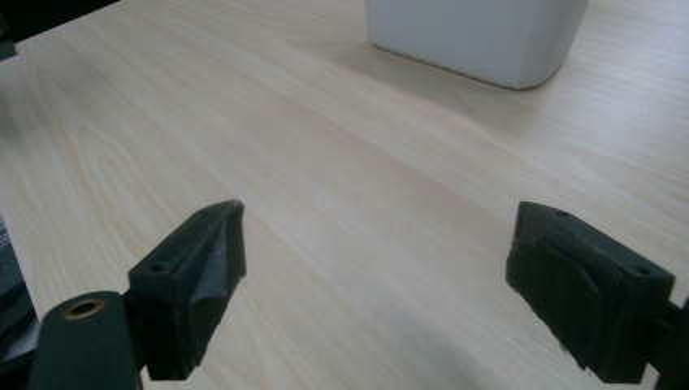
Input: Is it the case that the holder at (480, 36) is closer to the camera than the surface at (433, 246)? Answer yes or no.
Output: No
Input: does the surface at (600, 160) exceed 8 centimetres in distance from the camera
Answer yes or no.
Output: Yes
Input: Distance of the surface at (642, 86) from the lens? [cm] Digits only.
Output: 21.7
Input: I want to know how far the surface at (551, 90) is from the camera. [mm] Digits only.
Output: 226
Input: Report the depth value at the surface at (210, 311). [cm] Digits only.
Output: 7.8
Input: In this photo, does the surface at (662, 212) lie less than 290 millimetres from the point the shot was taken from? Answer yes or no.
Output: Yes
